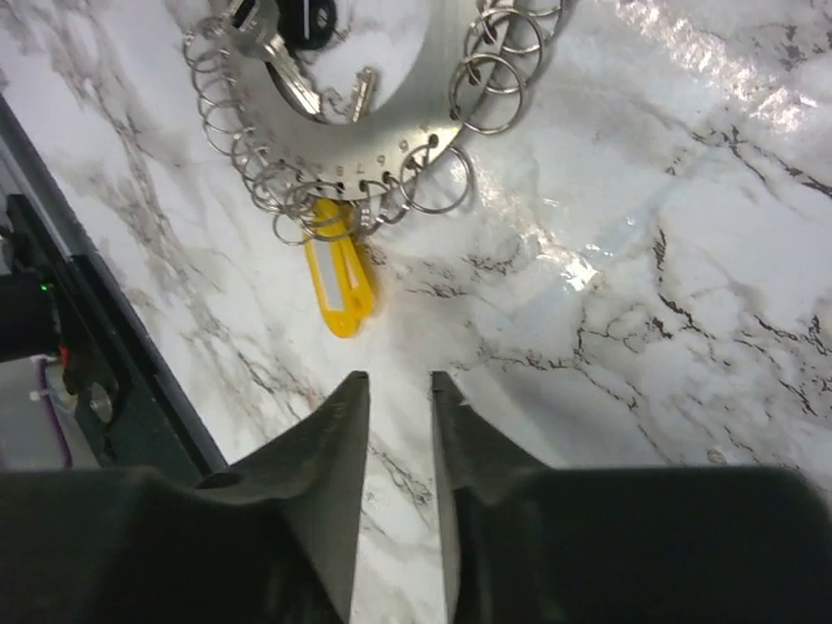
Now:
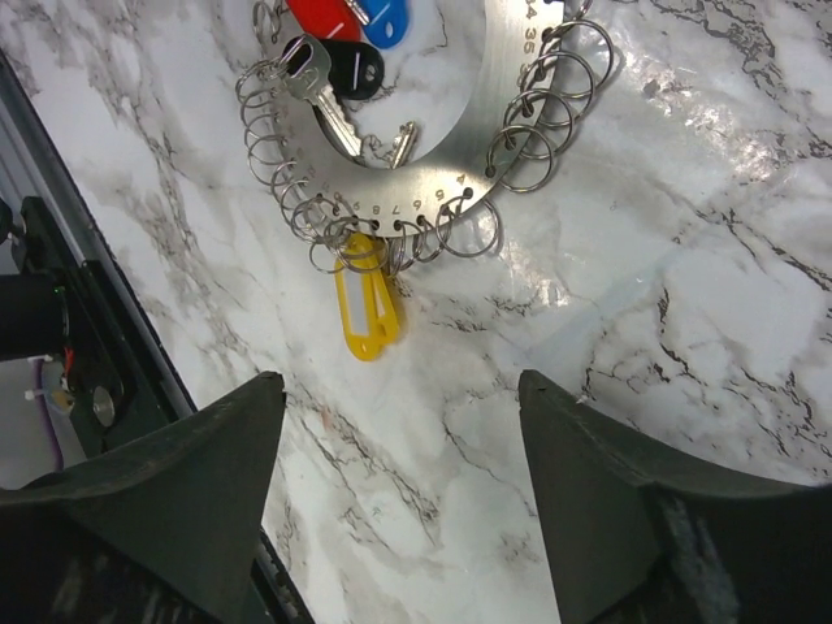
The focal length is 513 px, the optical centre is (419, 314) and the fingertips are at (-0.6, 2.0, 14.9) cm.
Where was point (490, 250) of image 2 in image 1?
[463, 203]
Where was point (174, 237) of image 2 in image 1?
[149, 223]
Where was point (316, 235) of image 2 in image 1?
[277, 204]
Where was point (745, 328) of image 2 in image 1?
[757, 268]
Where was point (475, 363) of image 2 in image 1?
[457, 331]
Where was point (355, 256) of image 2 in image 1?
[321, 224]
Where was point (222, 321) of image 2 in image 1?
[203, 307]
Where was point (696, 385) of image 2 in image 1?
[702, 339]
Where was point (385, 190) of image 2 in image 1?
[347, 148]
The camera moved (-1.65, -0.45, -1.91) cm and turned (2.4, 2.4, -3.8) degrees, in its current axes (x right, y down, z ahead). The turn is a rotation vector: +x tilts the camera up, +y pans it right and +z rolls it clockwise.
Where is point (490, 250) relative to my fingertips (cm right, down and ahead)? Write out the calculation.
Same point in image 1: (463, 203)
Lens distortion: small
Corrected for the turn = (463, 203) rotated by (-2.4, -2.4, 3.8) degrees = (448, 228)
Shift in x = 448 - 490 = -42 px
Pixels from centre = 448 - 419 = 29 px
Depth = (focal length * move right - pixels from centre * move ahead) / shift = (513 * (-1.65) - 29 * (-1.91)) / (-42) = (-846.45 - (-55.39)) / (-42) = -791.06 / (-42) = 18.8 cm
Right of the camera = (x - centre x) * depth / focal length = (490 - 419) * 18.8 / 513 = 2.6 cm
Down from the camera = (y - centre y) * depth / focal length = (250 - 314) * 18.8 / 513 = -2.3 cm
Offset = (right, down, depth) - fingertips = (2.6, -2.3, 18.8) - (-0.6, 2.0, 14.9) = (3.2, -4.3, 3.9) cm
Between the fingers? no
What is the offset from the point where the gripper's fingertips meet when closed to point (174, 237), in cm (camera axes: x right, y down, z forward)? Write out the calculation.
Same point in image 1: (149, 223)
Lens distortion: small
Corrected for the turn = (149, 223) rotated by (-2.4, -2.4, 3.8) degrees = (129, 225)
Shift in x = 129 - 174 = -45 px
Pixels from centre = 129 - 419 = -290 px
Depth = (focal length * move right - pixels from centre * move ahead) / shift = (513 * (-1.65) - (-290) * (-1.91)) / (-45) = (-846.45 - 553.9) / (-45) = -1400.35 / (-45) = 31.1 cm
Right of the camera: about -15.0 cm
Down from the camera: about -4.7 cm
Offset = (right, down, depth) - fingertips = (-15.0, -4.7, 31.1) - (-0.6, 2.0, 14.9) = (-14.4, -6.7, 16.2) cm
Between the fingers? no
